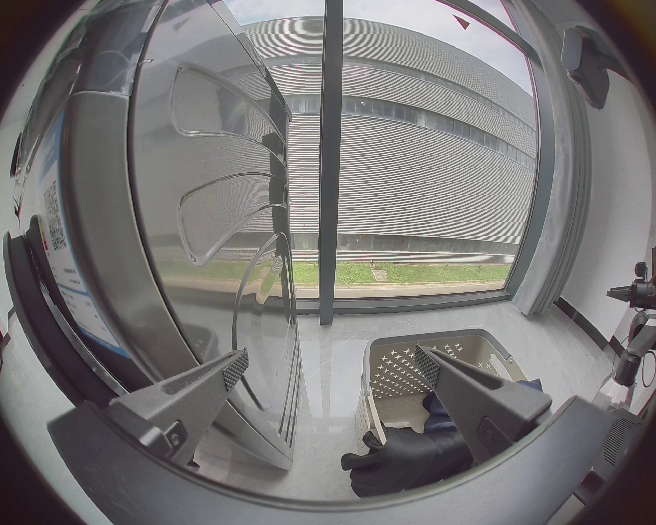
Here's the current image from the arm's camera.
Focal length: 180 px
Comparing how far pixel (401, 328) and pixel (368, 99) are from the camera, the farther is pixel (401, 328).
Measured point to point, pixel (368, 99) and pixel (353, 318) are 1076 mm apart.
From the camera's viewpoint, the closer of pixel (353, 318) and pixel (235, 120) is pixel (235, 120).
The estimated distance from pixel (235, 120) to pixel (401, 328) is 999 mm.
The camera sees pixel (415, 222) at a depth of 851 mm.
